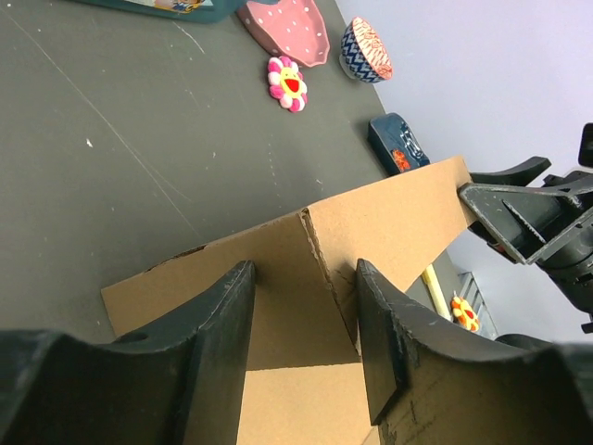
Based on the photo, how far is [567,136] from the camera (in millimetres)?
612

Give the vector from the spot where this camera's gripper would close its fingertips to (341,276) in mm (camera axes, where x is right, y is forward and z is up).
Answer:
(14, -13, -1)

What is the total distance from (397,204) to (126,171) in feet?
0.679

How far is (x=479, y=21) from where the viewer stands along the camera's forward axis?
2.082ft

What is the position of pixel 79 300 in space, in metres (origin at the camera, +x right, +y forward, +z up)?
(-0.141, 0.228, -0.049)

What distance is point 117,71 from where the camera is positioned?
29.8 centimetres

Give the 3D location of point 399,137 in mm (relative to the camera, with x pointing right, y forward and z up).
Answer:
(184, 675, 160)

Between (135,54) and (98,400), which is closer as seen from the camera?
(98,400)

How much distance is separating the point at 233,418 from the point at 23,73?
0.888ft

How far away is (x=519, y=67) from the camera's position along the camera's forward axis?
62.1 cm

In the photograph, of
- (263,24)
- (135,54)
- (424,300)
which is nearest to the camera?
(135,54)

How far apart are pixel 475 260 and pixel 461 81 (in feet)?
1.209

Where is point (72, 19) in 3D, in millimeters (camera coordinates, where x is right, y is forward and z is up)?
(-181, 283, 161)

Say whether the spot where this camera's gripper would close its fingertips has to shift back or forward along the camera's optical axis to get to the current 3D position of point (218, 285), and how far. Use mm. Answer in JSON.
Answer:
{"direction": "back", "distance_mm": 34}

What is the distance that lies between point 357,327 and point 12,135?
245 mm

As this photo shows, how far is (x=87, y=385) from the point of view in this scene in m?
0.043

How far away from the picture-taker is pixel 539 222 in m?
0.300

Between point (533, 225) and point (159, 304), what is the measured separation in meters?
0.295

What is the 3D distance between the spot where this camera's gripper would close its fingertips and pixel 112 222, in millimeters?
177

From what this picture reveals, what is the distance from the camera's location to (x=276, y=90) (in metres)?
0.444

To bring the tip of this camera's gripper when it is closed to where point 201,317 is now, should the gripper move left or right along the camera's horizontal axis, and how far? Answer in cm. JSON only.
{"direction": "left", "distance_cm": 2.5}

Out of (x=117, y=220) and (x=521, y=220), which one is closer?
(x=117, y=220)

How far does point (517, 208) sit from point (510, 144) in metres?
0.439

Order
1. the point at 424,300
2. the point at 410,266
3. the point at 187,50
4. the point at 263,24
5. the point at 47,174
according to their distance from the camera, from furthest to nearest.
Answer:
the point at 424,300 → the point at 263,24 → the point at 187,50 → the point at 47,174 → the point at 410,266

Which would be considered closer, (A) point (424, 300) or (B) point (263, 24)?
(B) point (263, 24)

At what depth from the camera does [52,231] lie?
0.229 m

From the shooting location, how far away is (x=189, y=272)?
17.5 centimetres
